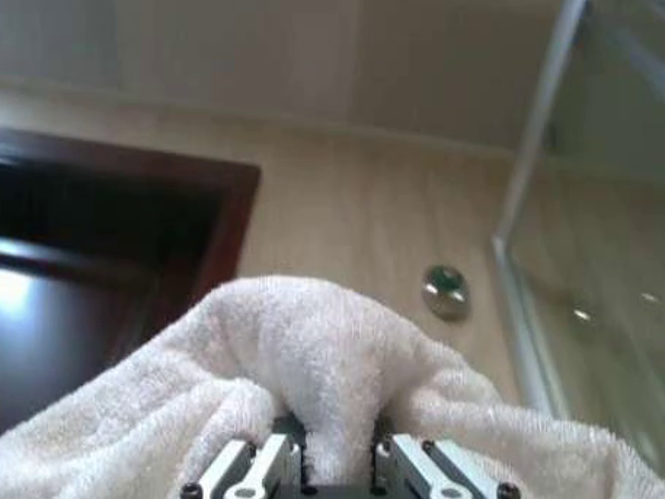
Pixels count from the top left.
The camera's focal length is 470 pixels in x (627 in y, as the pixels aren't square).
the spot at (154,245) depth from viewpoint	109.9 cm
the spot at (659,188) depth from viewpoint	61.3 cm
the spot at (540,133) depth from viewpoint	91.3 cm
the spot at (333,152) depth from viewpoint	126.1 cm
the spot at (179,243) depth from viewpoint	110.0 cm
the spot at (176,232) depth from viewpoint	109.7 cm
